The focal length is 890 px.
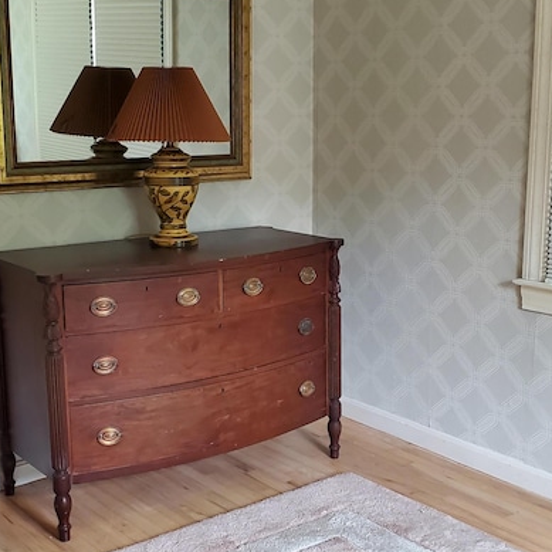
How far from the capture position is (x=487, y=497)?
10.8 feet

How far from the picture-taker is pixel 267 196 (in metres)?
4.00

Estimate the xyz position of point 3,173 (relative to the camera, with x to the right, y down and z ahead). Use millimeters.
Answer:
(-972, -365, 3213)

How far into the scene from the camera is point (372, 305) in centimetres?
394

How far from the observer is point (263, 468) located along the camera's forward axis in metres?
3.56

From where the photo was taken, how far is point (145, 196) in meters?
3.63

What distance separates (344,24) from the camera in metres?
3.89

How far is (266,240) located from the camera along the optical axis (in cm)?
355

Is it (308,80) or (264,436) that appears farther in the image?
(308,80)

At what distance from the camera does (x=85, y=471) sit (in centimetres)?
297

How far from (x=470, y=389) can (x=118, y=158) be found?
1.66 meters

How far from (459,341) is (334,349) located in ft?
1.65

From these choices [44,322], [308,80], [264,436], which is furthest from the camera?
[308,80]

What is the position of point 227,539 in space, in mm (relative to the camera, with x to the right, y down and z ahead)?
(-160, 876, 2956)

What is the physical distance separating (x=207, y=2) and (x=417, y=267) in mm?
1385

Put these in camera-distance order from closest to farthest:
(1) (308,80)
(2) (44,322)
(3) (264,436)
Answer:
(2) (44,322), (3) (264,436), (1) (308,80)

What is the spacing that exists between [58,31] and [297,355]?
4.90 ft

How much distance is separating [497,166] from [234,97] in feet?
3.80

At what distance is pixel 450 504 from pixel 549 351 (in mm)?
666

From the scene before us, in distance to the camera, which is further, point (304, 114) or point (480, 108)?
point (304, 114)

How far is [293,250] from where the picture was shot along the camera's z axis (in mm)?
3362

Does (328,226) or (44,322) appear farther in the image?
(328,226)

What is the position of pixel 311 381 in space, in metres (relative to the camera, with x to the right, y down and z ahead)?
(0.14, 0.42, 3.55)
